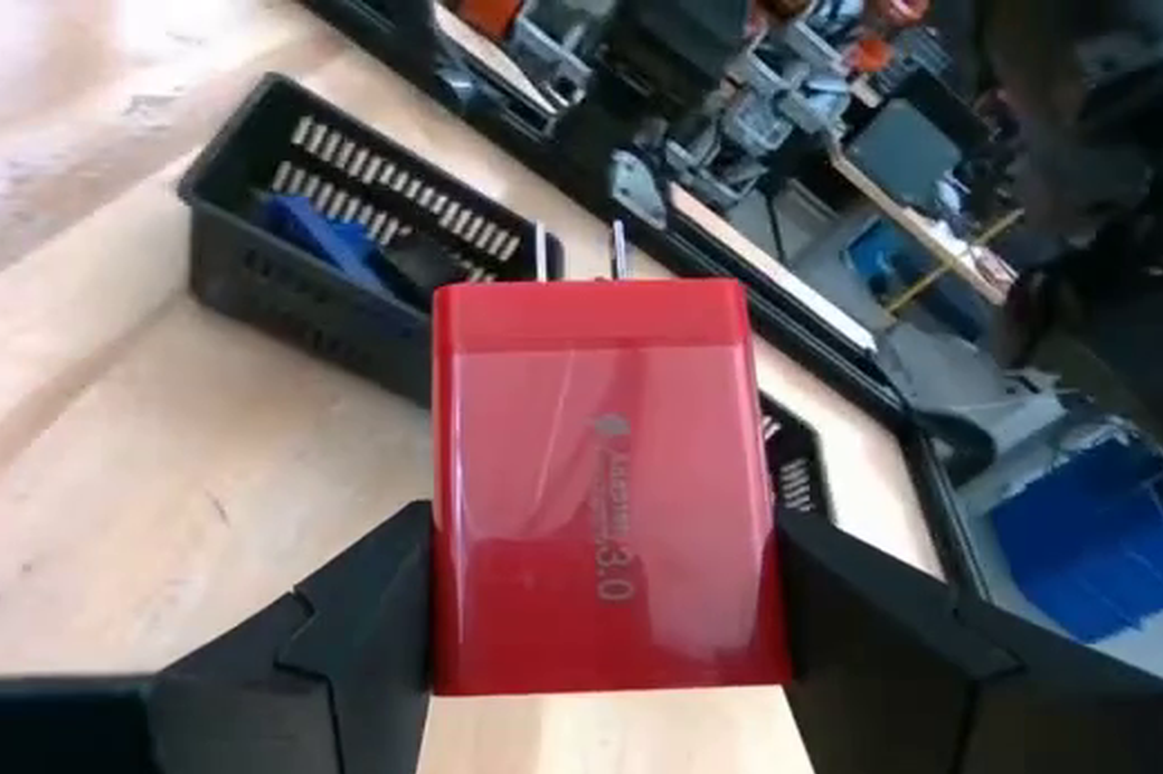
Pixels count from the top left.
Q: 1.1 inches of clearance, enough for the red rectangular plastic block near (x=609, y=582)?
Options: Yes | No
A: No
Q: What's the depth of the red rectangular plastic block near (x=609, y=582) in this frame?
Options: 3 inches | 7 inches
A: 3 inches
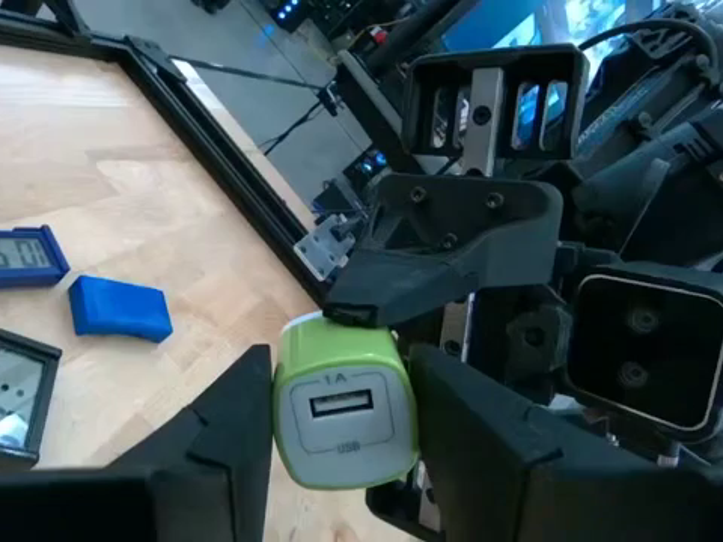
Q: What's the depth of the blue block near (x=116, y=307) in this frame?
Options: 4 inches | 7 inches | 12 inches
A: 12 inches
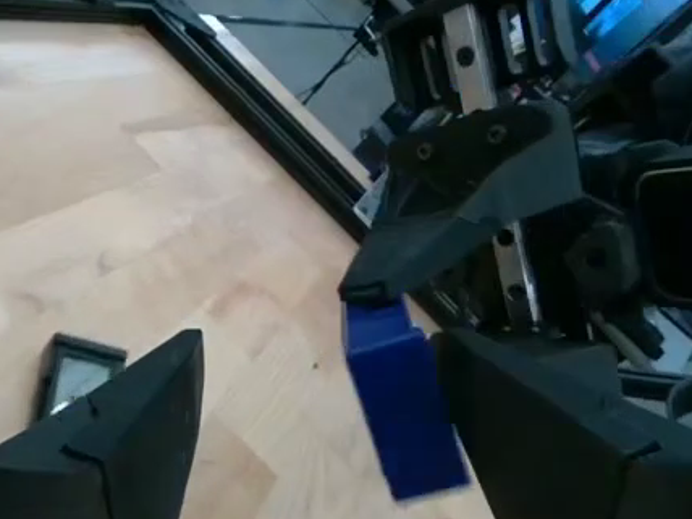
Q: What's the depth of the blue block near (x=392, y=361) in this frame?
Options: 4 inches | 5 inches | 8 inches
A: 4 inches
